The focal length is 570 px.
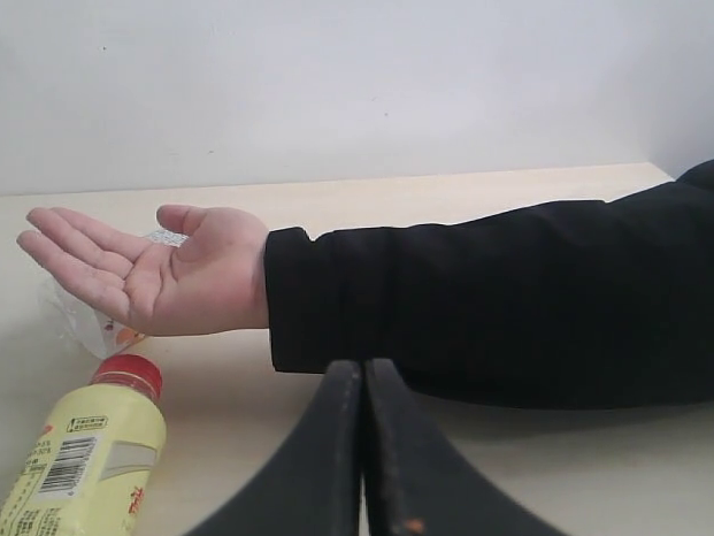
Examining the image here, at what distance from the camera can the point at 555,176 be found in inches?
27.31

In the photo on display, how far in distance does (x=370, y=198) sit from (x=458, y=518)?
0.595 m

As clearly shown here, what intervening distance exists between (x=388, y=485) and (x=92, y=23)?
2.111ft

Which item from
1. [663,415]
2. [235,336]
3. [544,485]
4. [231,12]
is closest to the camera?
[544,485]

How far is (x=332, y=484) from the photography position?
2.93 inches

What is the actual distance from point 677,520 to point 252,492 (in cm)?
31.9

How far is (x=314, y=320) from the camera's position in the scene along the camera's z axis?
29.9 centimetres

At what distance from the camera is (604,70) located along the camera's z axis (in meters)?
0.648

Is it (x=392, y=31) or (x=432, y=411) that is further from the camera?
(x=392, y=31)

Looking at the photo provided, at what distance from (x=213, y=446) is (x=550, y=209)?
0.801 feet

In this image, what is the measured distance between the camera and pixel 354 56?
620mm

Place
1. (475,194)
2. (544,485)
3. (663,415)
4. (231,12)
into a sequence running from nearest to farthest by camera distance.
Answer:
1. (544,485)
2. (663,415)
3. (231,12)
4. (475,194)

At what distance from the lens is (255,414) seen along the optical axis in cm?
37.7

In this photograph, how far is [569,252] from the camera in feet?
0.945

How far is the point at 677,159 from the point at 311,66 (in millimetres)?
477

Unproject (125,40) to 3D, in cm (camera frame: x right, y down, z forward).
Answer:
(-24.4, -24.0, 59.4)

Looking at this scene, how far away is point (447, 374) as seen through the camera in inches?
12.12

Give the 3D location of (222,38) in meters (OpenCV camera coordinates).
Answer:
(-0.144, -0.245, 0.599)

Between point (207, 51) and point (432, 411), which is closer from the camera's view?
point (432, 411)

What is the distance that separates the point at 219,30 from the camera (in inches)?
23.40

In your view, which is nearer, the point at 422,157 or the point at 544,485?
the point at 544,485

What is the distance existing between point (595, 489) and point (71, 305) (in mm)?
355

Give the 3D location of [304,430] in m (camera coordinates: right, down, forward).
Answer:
(-0.008, 0.025, 0.089)
